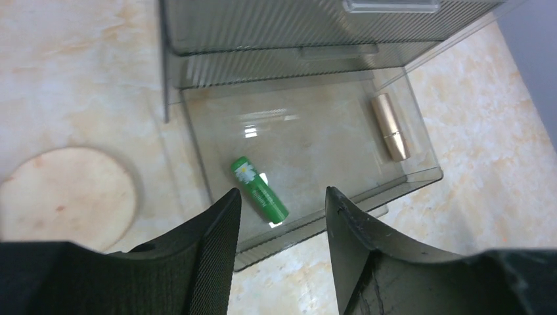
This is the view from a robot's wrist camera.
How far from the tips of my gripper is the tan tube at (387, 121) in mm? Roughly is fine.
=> 227 mm, roughly.
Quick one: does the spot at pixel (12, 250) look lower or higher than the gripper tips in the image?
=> The spot at pixel (12, 250) is lower in the image.
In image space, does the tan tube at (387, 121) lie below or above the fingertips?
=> The tan tube at (387, 121) appears above the fingertips in the shot.
